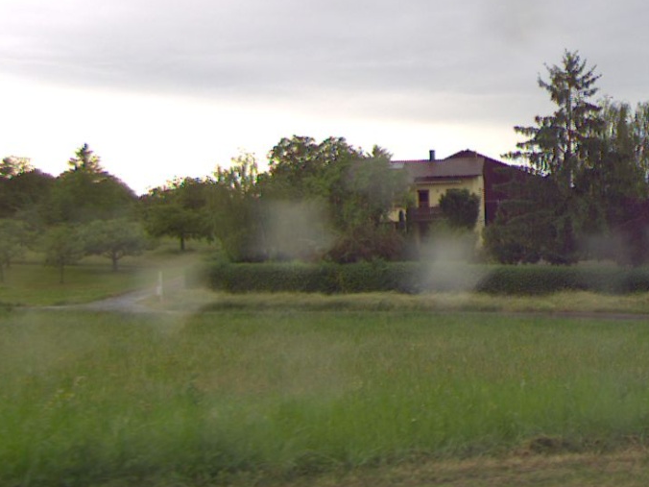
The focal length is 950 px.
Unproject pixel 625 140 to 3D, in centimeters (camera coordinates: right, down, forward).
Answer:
(2033, -671, 6184)

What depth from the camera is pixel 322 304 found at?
44.3 m

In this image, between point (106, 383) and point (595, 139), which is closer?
point (106, 383)

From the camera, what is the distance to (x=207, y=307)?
47.0 m

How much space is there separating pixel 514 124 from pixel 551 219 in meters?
6.39

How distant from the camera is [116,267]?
263ft

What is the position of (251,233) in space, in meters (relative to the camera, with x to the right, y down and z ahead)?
(-4.37, -0.62, 62.82)

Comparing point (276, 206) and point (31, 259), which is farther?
point (31, 259)

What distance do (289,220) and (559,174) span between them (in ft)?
91.5

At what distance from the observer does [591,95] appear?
6332 centimetres

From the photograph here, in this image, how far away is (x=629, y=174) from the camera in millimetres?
54691

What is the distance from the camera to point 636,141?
61770 millimetres

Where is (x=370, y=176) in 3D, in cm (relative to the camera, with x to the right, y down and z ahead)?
(304, -413, 6123)

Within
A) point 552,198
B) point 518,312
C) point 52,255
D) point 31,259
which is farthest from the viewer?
point 31,259

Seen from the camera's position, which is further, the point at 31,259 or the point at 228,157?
the point at 31,259

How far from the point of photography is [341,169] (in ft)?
215

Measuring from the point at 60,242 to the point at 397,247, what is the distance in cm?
2876

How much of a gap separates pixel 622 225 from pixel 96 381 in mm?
45469

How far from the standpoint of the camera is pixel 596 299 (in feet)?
153

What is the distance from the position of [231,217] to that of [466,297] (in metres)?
20.4

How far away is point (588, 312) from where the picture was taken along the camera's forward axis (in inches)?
1530

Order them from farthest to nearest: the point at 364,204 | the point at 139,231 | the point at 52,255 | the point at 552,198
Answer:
the point at 139,231 → the point at 52,255 → the point at 364,204 → the point at 552,198

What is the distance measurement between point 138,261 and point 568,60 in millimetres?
42530
